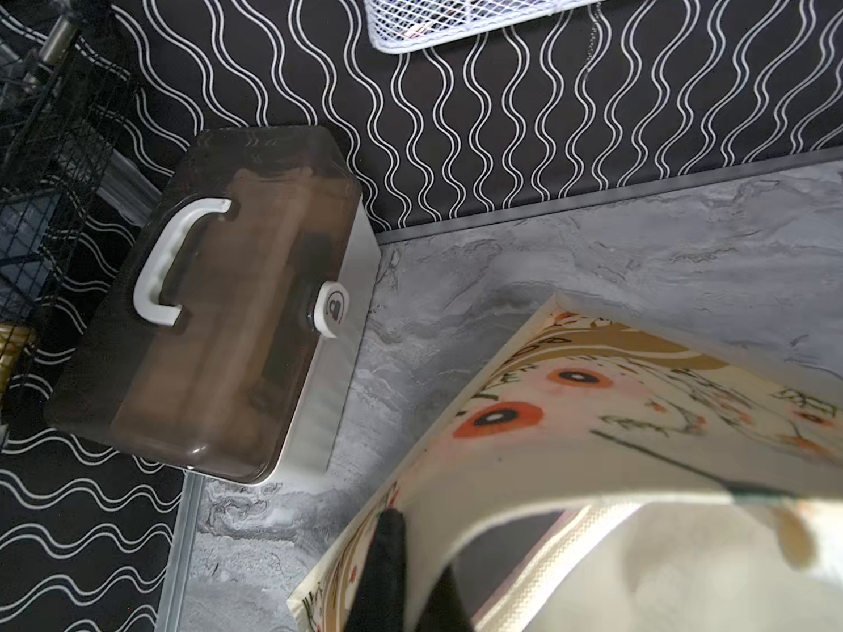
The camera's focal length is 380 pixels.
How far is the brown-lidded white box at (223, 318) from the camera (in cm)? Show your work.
True span ≈ 31.8 cm
Opposite edges: (177, 467), (285, 126)
Span in pixels = √((285 - 177)² + (467 - 126)²) = 358 px
Distance = focal length × true span / span in pixels = 380 × 31.8 / 358 = 33.8 cm
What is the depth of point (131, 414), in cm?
29.8
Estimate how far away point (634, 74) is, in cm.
41.9
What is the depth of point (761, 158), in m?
0.521
